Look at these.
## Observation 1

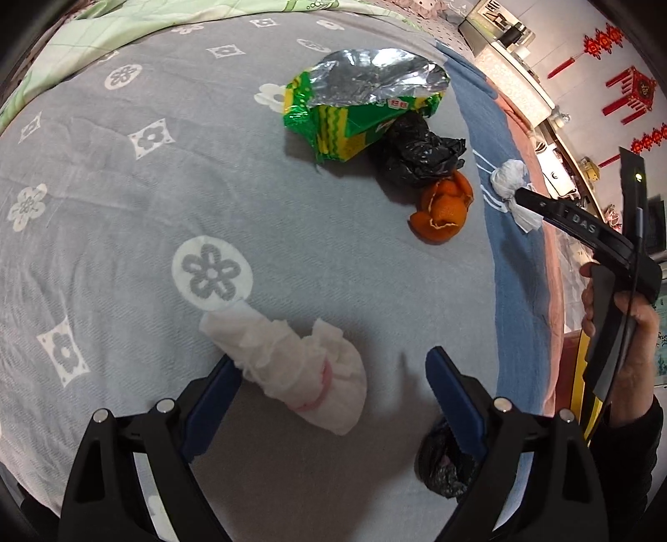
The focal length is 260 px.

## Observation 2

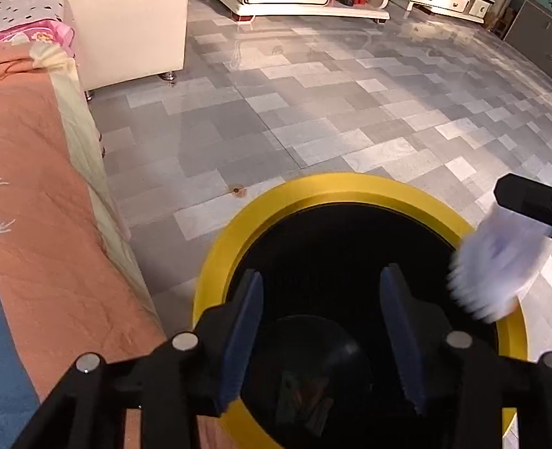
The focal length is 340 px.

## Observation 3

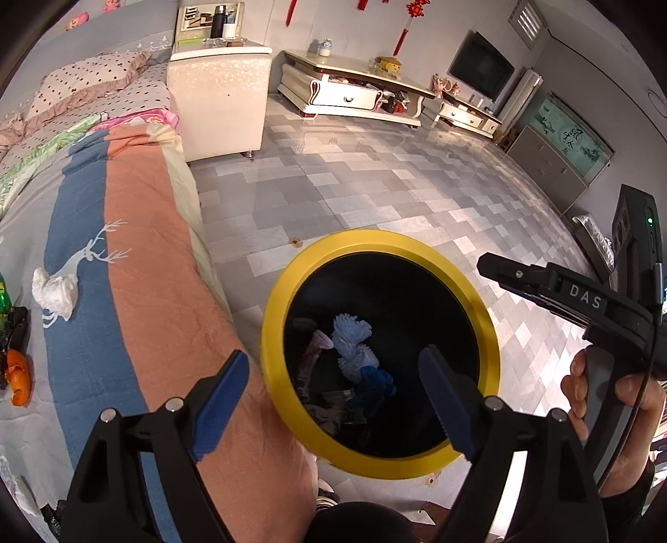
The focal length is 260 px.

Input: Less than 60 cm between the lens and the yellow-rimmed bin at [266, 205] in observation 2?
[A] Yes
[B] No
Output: A
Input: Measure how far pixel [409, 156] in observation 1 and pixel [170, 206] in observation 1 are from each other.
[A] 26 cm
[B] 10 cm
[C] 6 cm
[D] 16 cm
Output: D
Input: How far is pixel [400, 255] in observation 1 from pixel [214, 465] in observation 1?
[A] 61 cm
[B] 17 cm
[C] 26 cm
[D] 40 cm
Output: B
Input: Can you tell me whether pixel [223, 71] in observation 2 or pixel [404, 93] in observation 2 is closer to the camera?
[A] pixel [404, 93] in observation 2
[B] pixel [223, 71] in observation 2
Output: B
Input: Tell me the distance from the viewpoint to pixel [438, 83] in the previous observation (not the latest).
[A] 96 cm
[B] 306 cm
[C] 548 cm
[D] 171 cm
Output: D
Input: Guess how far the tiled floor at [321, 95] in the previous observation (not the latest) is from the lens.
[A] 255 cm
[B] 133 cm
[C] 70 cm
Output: B
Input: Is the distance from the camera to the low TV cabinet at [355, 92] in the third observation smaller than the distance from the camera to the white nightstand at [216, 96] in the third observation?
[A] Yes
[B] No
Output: B
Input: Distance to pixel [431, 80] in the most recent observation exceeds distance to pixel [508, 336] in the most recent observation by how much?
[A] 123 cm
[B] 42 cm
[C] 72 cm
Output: A
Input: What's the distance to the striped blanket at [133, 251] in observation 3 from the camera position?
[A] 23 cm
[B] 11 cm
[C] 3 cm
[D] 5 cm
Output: A
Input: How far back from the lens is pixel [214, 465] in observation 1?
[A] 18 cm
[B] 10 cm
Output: B
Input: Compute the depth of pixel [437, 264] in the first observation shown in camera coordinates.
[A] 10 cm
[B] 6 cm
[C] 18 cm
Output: C
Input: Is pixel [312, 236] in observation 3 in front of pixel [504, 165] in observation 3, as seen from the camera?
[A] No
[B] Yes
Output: B
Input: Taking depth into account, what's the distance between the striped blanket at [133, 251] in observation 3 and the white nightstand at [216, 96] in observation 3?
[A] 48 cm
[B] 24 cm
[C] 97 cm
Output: C
